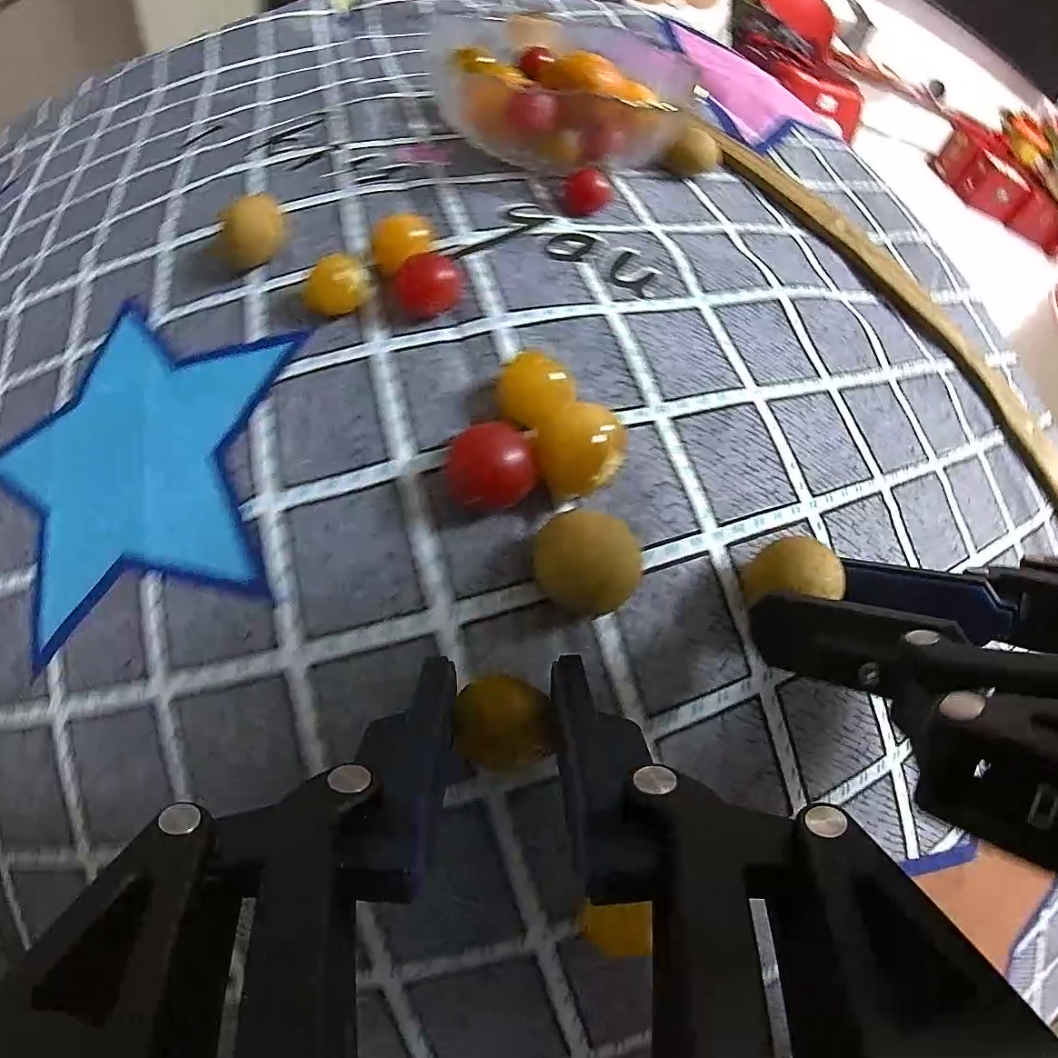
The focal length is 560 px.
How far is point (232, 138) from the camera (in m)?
0.210
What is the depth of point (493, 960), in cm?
10.8
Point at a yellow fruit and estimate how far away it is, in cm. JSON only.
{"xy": [803, 565], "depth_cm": 12.6}
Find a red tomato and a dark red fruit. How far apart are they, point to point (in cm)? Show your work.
Red tomato: pixel (490, 467), depth ≈ 13.5 cm
Dark red fruit: pixel (586, 192), depth ≈ 18.9 cm
Gap in the image plane ≈ 12.2 cm
Depth gap = 18.9 - 13.5 = 5.4 cm
Straight-line distance = √(gap in the image plane² + depth gap²) = √(12.2² + 5.4²) = 13.3 cm
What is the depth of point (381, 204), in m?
0.191
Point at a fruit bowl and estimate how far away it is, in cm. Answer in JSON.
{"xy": [612, 97], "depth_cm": 15.7}
